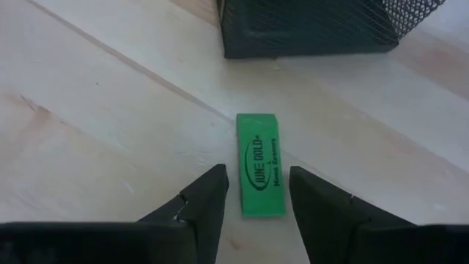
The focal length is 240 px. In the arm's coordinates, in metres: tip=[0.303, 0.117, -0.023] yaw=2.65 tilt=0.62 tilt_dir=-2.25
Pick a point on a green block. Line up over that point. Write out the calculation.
Green block: pixel (256, 125)
Spot straight below the gripper: (258, 173)
Offset right in the picture ≈ -0.001 m
Offset up in the picture ≈ 0.022 m
Picture right, in the arm's axes = (cos(yaw), sin(yaw)) = (cos(2.65), sin(2.65)) = (-0.882, 0.472)
Picture up, in the arm's axes = (-sin(yaw), cos(yaw)) = (-0.472, -0.882)
Move = offset right × picture right + offset up × picture up = -0.001 × (-0.882, 0.472) + 0.022 × (-0.472, -0.882) = (-0.010, -0.020) m
Goal = tip + move = (0.303, 0.117) + (-0.010, -0.020) = (0.293, 0.097) m
Length of the move = √((-0.010)² + (-0.020)²) = 0.022 m
Lined up to begin with (within 0.02 m)? 0.022 ≥ 0.02, so no
